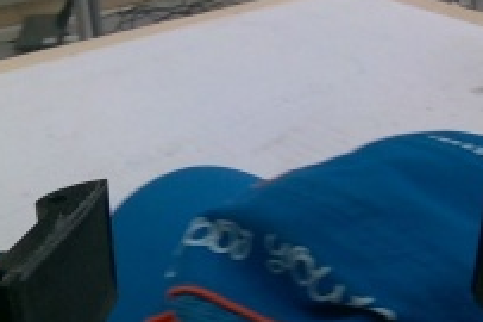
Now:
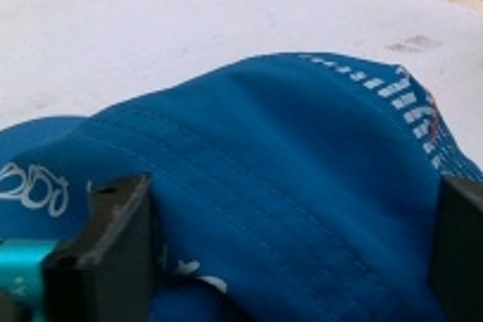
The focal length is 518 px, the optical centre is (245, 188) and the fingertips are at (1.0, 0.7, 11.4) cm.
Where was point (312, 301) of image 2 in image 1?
out of view
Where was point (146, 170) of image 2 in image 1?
[324, 230]
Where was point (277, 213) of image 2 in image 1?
[428, 263]
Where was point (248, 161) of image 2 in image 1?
[404, 224]
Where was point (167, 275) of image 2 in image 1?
[338, 306]
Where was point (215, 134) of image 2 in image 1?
[376, 205]
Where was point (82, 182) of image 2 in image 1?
[264, 234]
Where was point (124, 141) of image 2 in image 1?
[304, 208]
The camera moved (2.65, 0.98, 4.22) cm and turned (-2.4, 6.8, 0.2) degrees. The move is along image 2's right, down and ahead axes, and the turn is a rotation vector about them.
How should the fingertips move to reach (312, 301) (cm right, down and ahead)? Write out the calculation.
Same point in image 1: out of view, so can't triangulate
Depth ~ 10.9 cm
Right of the camera = (x - centre x) * depth / focal length = (312 - 245) * 10.9 / 518 = 1.4 cm
Down from the camera = (y - centre y) * depth / focal length = (301 - 188) * 10.9 / 518 = 2.4 cm
Offset = (right, down, depth) - fingertips = (1.4, 2.4, 10.9) - (1.0, 0.7, 11.4) = (0.4, 1.7, -0.5) cm
Would the fingertips close on that exact spot? maybe
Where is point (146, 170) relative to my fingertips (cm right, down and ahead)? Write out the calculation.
Same point in image 1: (324, 230)
Lens distortion: small
Without the rotation = (324, 230) rotated by (2.4, -6.8, -0.2) degrees = (262, 208)
Parallax in x = 262 - 146 = 116 px
Pixels from centre = 262 - 245 = 17 px
Depth = (focal length * move right - pixels from centre * move ahead) / parallax = (518 * 2.65 - 17 * 4.22) / 116 = (1372.7 - 71.74) / 116 = 1300.96 / 116 = 11.2 cm
Right of the camera = (x - centre x) * depth / focal length = (146 - 245) * 11.2 / 518 = -2.1 cm
Down from the camera = (y - centre y) * depth / focal length = (170 - 188) * 11.2 / 518 = -0.4 cm
Offset = (right, down, depth) - fingertips = (-2.1, -0.4, 11.2) - (1.0, 0.7, 11.4) = (-3.1, -1.1, -0.2) cm
Would the fingertips close on that exact spot? maybe
